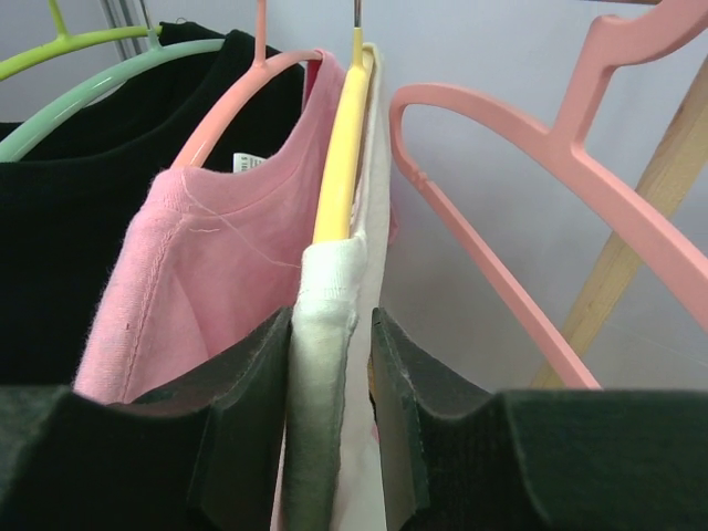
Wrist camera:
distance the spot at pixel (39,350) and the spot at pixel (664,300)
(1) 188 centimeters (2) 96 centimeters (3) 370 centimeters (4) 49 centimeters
4
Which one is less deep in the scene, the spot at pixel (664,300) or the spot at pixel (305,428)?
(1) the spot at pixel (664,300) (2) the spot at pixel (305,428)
2
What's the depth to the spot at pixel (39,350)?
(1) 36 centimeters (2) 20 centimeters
2
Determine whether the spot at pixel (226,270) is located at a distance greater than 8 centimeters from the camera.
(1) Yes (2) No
1
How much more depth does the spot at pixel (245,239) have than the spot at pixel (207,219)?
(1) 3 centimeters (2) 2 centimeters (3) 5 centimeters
1
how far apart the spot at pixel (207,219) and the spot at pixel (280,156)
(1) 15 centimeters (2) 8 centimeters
2
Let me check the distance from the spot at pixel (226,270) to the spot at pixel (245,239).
2 centimeters.
